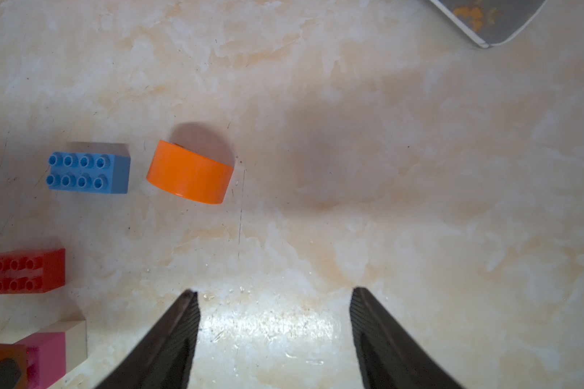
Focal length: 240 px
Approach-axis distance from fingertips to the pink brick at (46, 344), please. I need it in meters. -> ~0.049 m
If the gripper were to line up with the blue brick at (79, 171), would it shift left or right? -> Left
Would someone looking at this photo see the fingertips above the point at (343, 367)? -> Yes
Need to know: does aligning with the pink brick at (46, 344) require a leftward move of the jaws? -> Yes
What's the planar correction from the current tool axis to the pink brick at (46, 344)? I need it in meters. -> 0.177 m to the left and 0.109 m down
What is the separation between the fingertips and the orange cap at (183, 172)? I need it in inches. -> ~4.7 in
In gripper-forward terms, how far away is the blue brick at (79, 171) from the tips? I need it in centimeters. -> ~12.8 cm
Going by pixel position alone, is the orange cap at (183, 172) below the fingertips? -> No
